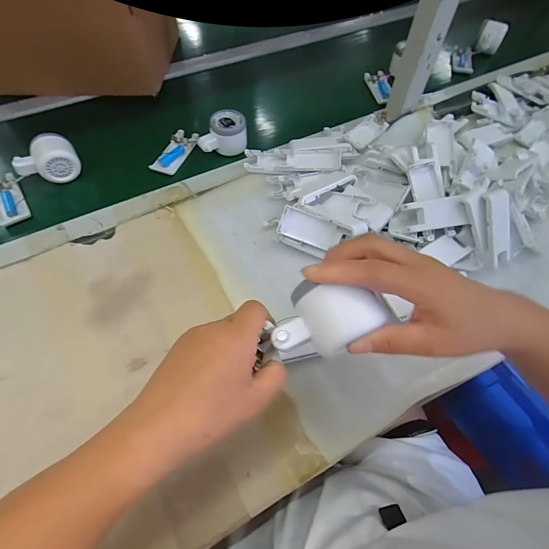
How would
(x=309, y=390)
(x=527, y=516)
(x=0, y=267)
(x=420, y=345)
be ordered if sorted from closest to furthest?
(x=420, y=345)
(x=527, y=516)
(x=309, y=390)
(x=0, y=267)

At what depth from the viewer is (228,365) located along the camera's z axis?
206 millimetres

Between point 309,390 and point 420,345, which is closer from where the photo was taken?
point 420,345

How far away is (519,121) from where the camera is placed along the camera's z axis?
625 millimetres

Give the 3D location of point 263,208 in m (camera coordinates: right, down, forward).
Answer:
(-0.017, -0.100, 0.497)

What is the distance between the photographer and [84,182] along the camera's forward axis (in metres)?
0.570

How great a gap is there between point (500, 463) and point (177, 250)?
23.31 inches

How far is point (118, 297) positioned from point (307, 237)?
0.861 feet

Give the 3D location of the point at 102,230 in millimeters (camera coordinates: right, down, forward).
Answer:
(-252, -64, 482)

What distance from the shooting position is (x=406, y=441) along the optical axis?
44.6 centimetres

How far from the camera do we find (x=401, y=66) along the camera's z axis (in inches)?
22.68

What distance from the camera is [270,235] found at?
480 millimetres

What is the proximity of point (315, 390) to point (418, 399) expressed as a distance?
11.7cm

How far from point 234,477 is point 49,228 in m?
0.422

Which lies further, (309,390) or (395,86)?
(395,86)

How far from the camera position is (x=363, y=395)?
36.5 centimetres

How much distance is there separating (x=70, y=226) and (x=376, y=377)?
46.9 cm

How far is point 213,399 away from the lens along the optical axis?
20.0 centimetres

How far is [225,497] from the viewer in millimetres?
321

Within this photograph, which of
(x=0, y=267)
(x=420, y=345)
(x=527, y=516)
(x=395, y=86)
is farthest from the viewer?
(x=395, y=86)

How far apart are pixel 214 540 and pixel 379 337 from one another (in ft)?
0.834

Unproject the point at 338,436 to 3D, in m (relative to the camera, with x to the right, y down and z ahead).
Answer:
(0.067, 0.171, 0.347)

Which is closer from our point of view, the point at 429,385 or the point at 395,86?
the point at 429,385
